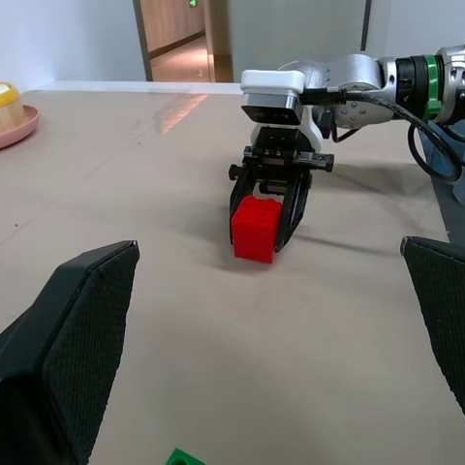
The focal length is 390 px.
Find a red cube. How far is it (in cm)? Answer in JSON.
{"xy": [255, 220], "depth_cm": 27.5}
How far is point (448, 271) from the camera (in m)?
0.081
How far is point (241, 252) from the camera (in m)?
0.294
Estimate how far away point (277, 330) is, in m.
0.243
